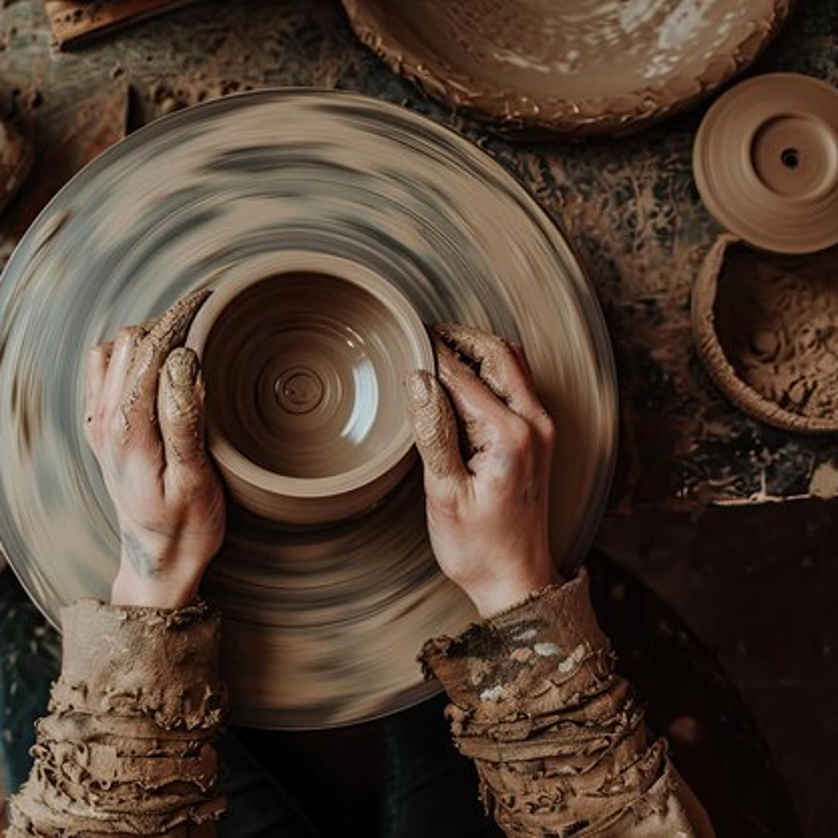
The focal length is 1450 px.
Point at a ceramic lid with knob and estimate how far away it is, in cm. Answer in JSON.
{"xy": [786, 163], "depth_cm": 77.9}
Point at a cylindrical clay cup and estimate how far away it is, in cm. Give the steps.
Pixel: (308, 384)
Edge pixels: (298, 254), (318, 523)
Span in the image = √((318 - 298)² + (523 - 254)²) = 270 px
True span ≈ 12.9 cm
Depth = focal length × true span / span in the image = 1450 × 12.9 / 270 = 69.3 cm
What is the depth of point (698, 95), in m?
0.777
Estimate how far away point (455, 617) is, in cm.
69.9
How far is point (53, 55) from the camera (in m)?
0.818
